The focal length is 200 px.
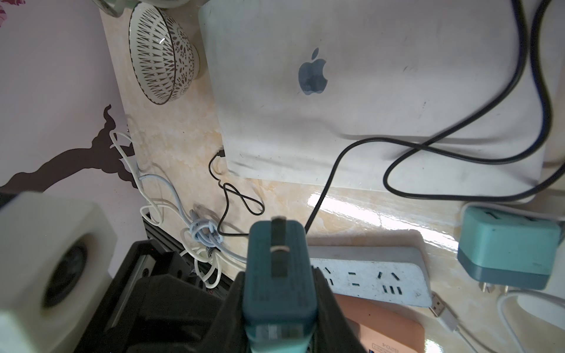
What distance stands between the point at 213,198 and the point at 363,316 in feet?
0.95

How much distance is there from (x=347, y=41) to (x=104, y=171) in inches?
25.49

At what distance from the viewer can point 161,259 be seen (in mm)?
145

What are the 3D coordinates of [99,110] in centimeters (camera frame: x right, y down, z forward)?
(-45.0, -14.3, 50.3)

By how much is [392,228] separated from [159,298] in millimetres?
207

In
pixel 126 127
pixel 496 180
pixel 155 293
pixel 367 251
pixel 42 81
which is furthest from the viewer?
pixel 126 127

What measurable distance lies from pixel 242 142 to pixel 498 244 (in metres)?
0.26

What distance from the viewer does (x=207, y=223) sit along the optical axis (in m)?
0.38

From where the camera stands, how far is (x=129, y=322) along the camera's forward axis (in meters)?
0.10

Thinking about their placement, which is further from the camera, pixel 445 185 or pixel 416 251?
pixel 416 251

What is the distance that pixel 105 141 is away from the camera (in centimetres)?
52.3

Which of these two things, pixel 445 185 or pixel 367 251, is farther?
pixel 367 251

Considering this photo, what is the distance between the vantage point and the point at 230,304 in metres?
0.07

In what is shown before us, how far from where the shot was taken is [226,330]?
0.209 ft

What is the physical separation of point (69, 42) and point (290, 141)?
1.888ft

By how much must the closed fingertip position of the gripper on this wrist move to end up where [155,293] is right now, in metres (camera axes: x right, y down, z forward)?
(-0.066, 0.011, 0.012)

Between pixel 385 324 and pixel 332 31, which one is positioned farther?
pixel 385 324

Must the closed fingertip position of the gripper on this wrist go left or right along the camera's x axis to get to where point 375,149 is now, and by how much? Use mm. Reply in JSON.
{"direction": "right", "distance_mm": 89}

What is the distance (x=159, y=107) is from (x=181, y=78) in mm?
190

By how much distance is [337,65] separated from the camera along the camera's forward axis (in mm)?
179

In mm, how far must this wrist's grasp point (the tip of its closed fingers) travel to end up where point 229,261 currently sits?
340

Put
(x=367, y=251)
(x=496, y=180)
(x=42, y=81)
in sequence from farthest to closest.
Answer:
(x=42, y=81)
(x=367, y=251)
(x=496, y=180)

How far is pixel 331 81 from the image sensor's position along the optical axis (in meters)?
0.18

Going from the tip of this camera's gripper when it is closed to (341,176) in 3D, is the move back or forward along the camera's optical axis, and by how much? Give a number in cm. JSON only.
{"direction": "forward", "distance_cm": 10.9}

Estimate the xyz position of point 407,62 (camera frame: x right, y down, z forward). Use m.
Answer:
(0.100, -0.077, 0.150)

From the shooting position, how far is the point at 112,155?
0.54 meters

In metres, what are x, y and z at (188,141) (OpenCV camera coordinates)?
(-0.166, -0.053, 0.373)
